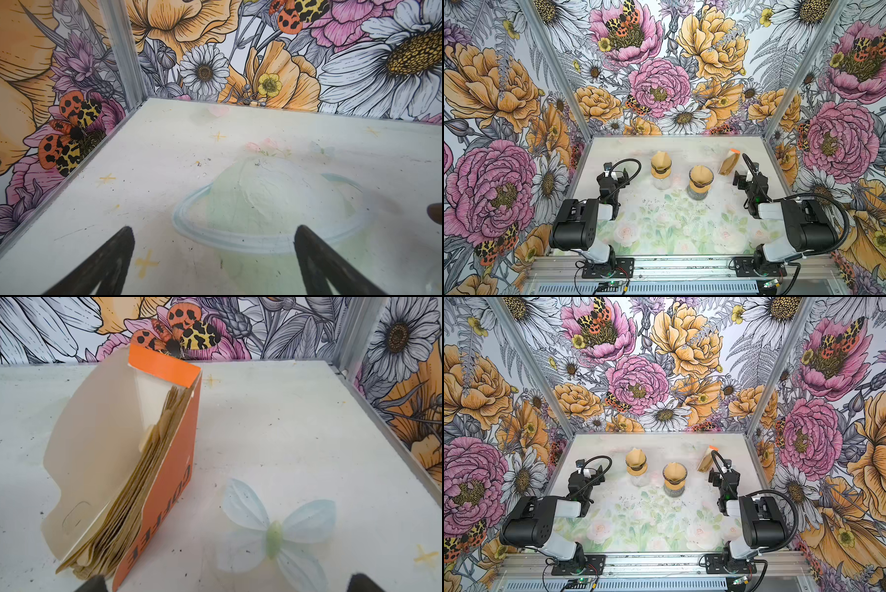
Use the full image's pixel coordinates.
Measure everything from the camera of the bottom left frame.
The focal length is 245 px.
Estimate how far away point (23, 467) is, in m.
0.24
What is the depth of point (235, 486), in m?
0.24
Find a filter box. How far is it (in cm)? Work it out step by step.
Pixel: (96, 450)
Endpoints: (61, 561), (175, 358)
Size in pixels = √((175 - 61)² + (561 - 358)²) = 233 px
Physical size ≈ 16.3 cm
Distance from the camera = focal length · physical size / size in pixels = 245 · 16.3 / 233 = 17.1 cm
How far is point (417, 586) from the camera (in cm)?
18.7
